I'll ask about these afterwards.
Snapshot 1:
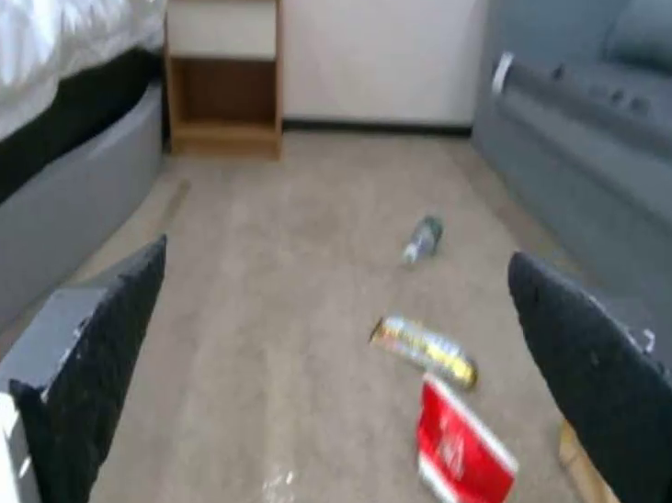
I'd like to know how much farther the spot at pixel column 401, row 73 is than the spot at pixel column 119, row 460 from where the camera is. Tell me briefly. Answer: The gap is 4.2 ft.
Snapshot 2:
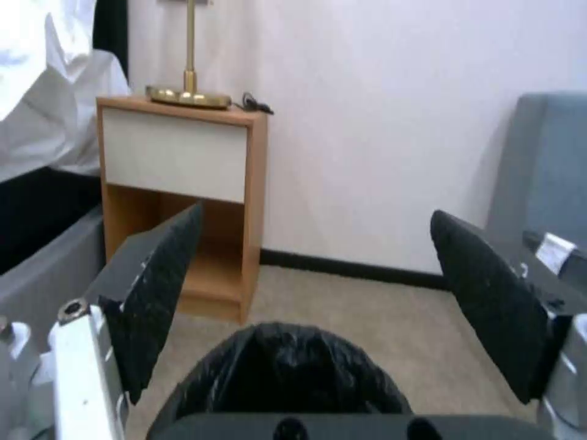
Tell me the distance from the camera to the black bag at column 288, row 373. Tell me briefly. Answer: I'd estimate 1.3 ft.
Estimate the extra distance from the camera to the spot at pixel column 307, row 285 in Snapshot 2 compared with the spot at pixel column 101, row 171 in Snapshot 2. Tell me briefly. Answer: By about 1.0 ft.
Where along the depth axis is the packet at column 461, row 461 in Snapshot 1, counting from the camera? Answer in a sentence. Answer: The camera is 2.0 ft from the packet at column 461, row 461 in Snapshot 1.
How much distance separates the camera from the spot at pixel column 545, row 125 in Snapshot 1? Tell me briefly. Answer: About 4.4 ft.
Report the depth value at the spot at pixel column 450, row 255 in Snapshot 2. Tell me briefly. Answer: 0.4 ft.
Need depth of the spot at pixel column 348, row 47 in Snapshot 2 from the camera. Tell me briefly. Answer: Maybe 3.2 ft.
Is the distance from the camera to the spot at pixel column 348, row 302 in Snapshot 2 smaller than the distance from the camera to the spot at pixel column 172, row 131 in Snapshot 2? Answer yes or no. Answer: No
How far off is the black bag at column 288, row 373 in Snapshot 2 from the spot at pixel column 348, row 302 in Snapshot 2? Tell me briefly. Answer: They're about 2.2 ft apart.
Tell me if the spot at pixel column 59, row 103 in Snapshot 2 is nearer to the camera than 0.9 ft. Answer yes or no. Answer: No
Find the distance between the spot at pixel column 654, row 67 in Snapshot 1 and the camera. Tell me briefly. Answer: Depth: 4.9 ft.
